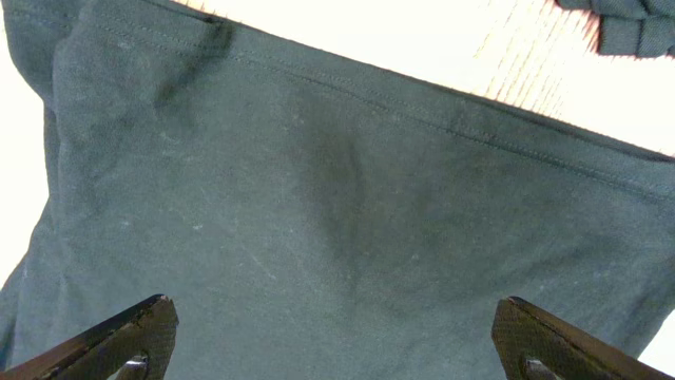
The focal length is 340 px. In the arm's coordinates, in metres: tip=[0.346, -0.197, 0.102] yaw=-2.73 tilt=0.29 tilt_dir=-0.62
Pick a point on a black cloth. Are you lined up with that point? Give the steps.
Black cloth: at (296, 189)
Where the gripper would land: (363, 215)
Gap right in the picture ≈ -0.041 m
Gap up in the picture ≈ 0.014 m
Picture right, in the arm's axes = (cos(yaw), sin(yaw)) = (cos(-2.73), sin(-2.73)) = (-0.916, -0.400)
Picture up, in the arm's axes = (-sin(yaw), cos(yaw)) = (0.400, -0.916)
Move = gap right × picture right + gap up × picture up = -0.041 × (-0.916, -0.400) + 0.014 × (0.400, -0.916) = (0.043, 0.004) m
New position = tip + move = (0.346, -0.197) + (0.043, 0.004) = (0.389, -0.193) m
Distance to move = √(0.043² + 0.004²) = 0.043 m
Lined up (within 0.02 m)? 0.043 ≥ 0.02, so no
